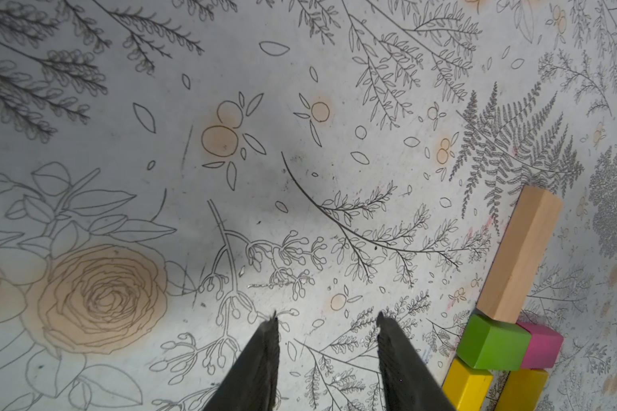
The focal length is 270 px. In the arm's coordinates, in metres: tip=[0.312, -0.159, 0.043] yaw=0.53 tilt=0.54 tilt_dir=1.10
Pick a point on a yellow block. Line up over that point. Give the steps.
Yellow block: pixel (467, 381)
Where the gripper would land: (292, 283)
Offset right in the picture ≈ 0.118 m
Offset up in the picture ≈ -0.095 m
Picture right, in the arm's axes = (cos(yaw), sin(yaw)) = (cos(0.53), sin(0.53)) = (0.863, 0.506)
Picture up, in the arm's axes = (-sin(yaw), cos(yaw)) = (-0.506, 0.863)
Move = offset right × picture right + offset up × picture up = 0.118 × (0.863, 0.506) + (-0.095) × (-0.506, 0.863) = (0.150, -0.022) m
Target = tip + move = (0.312, -0.159) + (0.150, -0.022) = (0.462, -0.181) m
Distance to move = √(0.150² + (-0.022)²) = 0.152 m
Lined up before moving (within 0.02 m)? 0.152 ≥ 0.02, so no
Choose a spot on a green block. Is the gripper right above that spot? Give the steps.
Green block: pixel (494, 343)
Where the gripper would land: (292, 283)
Offset right in the picture ≈ 0.137 m
Offset up in the picture ≈ -0.072 m
Picture right, in the arm's axes = (cos(yaw), sin(yaw)) = (cos(0.53), sin(0.53)) = (0.863, 0.506)
Picture up, in the arm's axes = (-sin(yaw), cos(yaw)) = (-0.506, 0.863)
Move = offset right × picture right + offset up × picture up = 0.137 × (0.863, 0.506) + (-0.072) × (-0.506, 0.863) = (0.155, 0.007) m
Target = tip + move = (0.312, -0.159) + (0.155, 0.007) = (0.467, -0.152) m
Distance to move = √(0.155² + 0.007²) = 0.155 m
Lined up (within 0.02 m)? 0.155 ≥ 0.02, so no
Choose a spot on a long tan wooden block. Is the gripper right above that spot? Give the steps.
Long tan wooden block: pixel (537, 210)
Where the gripper would land: (292, 283)
Offset right in the picture ≈ 0.163 m
Offset up in the picture ≈ 0.013 m
Picture right, in the arm's axes = (cos(yaw), sin(yaw)) = (cos(0.53), sin(0.53)) = (0.863, 0.506)
Picture up, in the arm's axes = (-sin(yaw), cos(yaw)) = (-0.506, 0.863)
Move = offset right × picture right + offset up × picture up = 0.163 × (0.863, 0.506) + 0.013 × (-0.506, 0.863) = (0.134, 0.094) m
Target = tip + move = (0.312, -0.159) + (0.134, 0.094) = (0.446, -0.065) m
Distance to move = √(0.134² + 0.094²) = 0.164 m
Lined up (within 0.02 m)? 0.164 ≥ 0.02, so no
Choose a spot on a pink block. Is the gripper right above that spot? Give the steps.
Pink block: pixel (545, 345)
Where the gripper would land: (292, 283)
Offset right in the picture ≈ 0.210 m
Offset up in the picture ≈ -0.101 m
Picture right, in the arm's axes = (cos(yaw), sin(yaw)) = (cos(0.53), sin(0.53)) = (0.863, 0.506)
Picture up, in the arm's axes = (-sin(yaw), cos(yaw)) = (-0.506, 0.863)
Move = offset right × picture right + offset up × picture up = 0.210 × (0.863, 0.506) + (-0.101) × (-0.506, 0.863) = (0.232, 0.019) m
Target = tip + move = (0.312, -0.159) + (0.232, 0.019) = (0.544, -0.140) m
Distance to move = √(0.232² + 0.019²) = 0.233 m
Lined up (within 0.02 m)? 0.233 ≥ 0.02, so no
